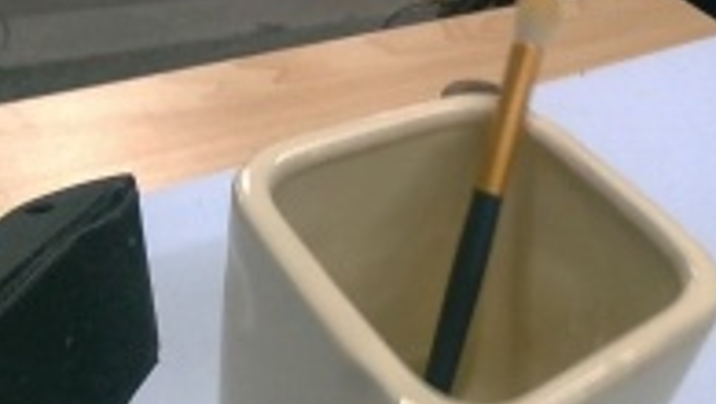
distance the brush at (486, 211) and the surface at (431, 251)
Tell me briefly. Looks like 0.032 metres.
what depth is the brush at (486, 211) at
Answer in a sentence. It's 0.182 metres away.
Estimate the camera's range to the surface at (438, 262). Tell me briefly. 0.214 metres or so.
